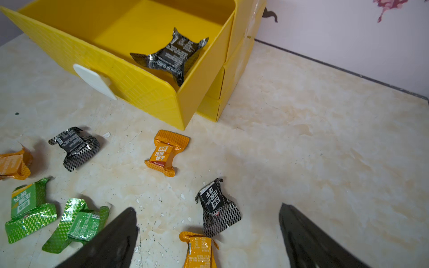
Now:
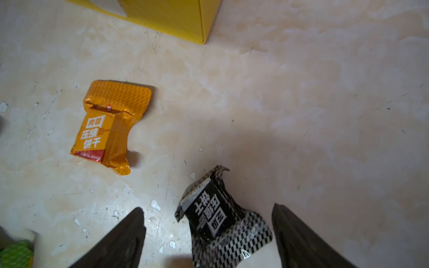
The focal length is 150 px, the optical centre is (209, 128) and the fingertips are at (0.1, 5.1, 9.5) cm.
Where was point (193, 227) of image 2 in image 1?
[204, 203]
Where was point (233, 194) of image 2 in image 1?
[224, 194]
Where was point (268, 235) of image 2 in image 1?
[239, 216]
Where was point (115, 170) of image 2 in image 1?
[166, 174]
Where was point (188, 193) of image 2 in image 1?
[202, 189]
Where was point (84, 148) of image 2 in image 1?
[156, 159]
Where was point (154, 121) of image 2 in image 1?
[188, 153]
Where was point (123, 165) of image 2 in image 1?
[171, 171]
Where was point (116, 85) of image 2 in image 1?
[172, 133]
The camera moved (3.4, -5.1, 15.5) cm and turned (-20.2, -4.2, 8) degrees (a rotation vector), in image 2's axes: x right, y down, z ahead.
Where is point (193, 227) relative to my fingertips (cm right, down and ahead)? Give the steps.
In image 1: (204, 203)
Lens distortion: small
Corrected for the turn = (204, 203) rotated by (20.2, 4.2, -8) degrees = (221, 144)
Parallax in y = 144 - 227 = -83 px
Pixels from centre = 144 - 128 = 16 px
Depth = (focal length · move down - pixels from centre · move ahead) / parallax = (150 · (-5.1) - 16 · 15.5) / (-83) = (-765 - 248) / (-83) = -1013 / (-83) = 12.2 cm
Right of the camera ≈ -1.3 cm
Down from the camera ≈ 7.5 cm
Offset = (right, down, depth) - fingertips = (-1.3, 7.5, 12.2) - (0.1, 5.1, 9.5) = (-1.4, 2.4, 2.7) cm
Between the fingers? no
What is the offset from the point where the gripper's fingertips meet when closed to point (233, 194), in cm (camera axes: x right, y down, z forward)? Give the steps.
In image 1: (224, 194)
Lens distortion: small, but non-square pixels can throw off triangulation
Depth by eye ≈ 13.9 cm
Right of the camera ≈ 2.3 cm
Down from the camera ≈ 5.7 cm
Offset = (right, down, depth) - fingertips = (2.3, 5.7, 13.9) - (0.1, 5.1, 9.5) = (2.2, 0.6, 4.4) cm
Between the fingers? no
